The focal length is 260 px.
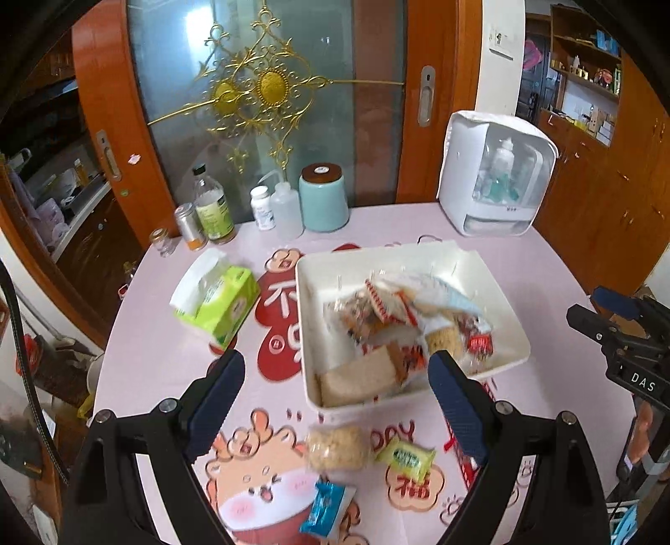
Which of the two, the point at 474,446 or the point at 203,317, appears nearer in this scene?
the point at 474,446

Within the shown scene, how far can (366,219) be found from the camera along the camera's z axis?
24.36 inches

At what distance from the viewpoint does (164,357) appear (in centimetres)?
38.6

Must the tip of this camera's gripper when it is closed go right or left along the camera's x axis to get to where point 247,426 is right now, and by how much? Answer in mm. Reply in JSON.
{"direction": "left", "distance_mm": 124}

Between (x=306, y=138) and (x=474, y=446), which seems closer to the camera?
(x=474, y=446)

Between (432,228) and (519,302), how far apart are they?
27.5 centimetres

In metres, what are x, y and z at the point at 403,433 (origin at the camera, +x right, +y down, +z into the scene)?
(0.097, 0.207, 0.305)

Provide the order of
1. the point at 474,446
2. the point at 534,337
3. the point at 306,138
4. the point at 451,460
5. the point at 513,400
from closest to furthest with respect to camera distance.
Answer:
the point at 474,446 < the point at 451,460 < the point at 513,400 < the point at 534,337 < the point at 306,138

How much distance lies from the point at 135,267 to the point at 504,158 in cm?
181.3

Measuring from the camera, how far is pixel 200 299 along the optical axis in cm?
36.6

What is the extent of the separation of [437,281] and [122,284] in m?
1.66

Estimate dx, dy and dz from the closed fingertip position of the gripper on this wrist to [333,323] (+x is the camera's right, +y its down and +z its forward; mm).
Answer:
(0, 25, 258)

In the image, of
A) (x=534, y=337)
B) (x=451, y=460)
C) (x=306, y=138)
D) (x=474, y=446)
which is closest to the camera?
(x=474, y=446)

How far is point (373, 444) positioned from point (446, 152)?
0.63 metres

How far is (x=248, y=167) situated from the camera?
0.57m

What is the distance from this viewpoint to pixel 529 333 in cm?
38.7

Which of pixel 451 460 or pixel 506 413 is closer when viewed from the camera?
pixel 506 413

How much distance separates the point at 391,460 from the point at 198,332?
352mm

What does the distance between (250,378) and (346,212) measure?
0.41m

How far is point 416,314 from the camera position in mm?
387

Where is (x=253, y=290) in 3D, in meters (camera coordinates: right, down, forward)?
(-0.142, 0.011, 0.442)

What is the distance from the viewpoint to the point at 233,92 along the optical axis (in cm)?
41.1

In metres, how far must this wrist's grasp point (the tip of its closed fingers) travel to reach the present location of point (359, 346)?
0.26

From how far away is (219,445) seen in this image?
11.60 inches

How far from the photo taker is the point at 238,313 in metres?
0.41

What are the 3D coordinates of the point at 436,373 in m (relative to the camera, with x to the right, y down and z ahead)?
(0.046, 0.039, 0.103)

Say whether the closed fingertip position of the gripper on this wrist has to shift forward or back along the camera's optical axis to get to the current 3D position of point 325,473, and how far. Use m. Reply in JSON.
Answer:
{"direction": "forward", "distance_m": 0.143}
